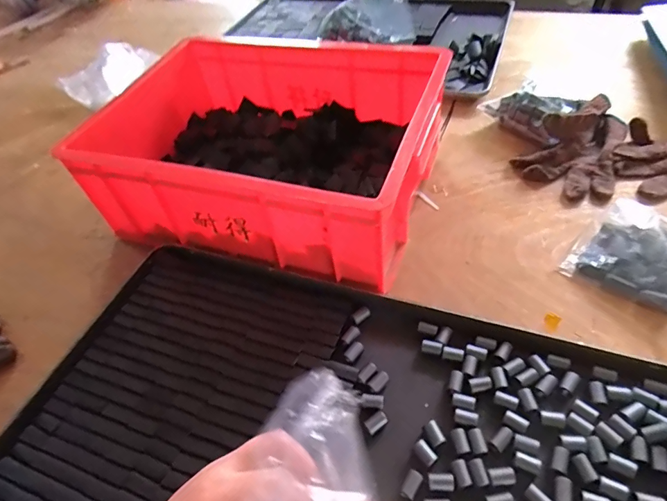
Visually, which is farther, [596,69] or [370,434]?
[596,69]

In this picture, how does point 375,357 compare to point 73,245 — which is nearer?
point 375,357

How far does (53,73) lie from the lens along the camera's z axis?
1.048 m

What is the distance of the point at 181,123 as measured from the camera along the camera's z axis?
0.687 m

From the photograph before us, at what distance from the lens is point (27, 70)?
1040 millimetres

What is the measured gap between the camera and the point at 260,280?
0.517m

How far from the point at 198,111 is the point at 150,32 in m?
0.584

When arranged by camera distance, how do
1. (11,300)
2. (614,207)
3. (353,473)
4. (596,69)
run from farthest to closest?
1. (596,69)
2. (11,300)
3. (614,207)
4. (353,473)

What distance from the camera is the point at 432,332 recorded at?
0.452 meters

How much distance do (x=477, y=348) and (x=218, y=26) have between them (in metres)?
1.151

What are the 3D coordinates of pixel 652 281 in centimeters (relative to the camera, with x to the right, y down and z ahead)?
(32.7, 3.2, 45.3)

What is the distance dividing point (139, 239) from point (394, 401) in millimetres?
389

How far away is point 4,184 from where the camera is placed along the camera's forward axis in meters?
0.717

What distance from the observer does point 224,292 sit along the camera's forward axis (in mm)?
514

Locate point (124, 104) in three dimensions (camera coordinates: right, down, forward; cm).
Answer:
(-26.9, -18.8, 56.7)

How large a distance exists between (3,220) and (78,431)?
1.440ft

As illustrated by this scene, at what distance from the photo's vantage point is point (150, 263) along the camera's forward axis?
21.60 inches

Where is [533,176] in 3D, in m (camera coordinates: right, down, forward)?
(0.268, -0.099, 0.591)

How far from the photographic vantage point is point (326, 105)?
662mm

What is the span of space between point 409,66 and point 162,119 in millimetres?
359

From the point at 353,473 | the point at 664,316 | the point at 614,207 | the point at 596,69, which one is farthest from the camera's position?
the point at 596,69

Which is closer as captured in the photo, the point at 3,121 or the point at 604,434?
the point at 604,434

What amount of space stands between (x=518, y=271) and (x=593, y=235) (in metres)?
0.095
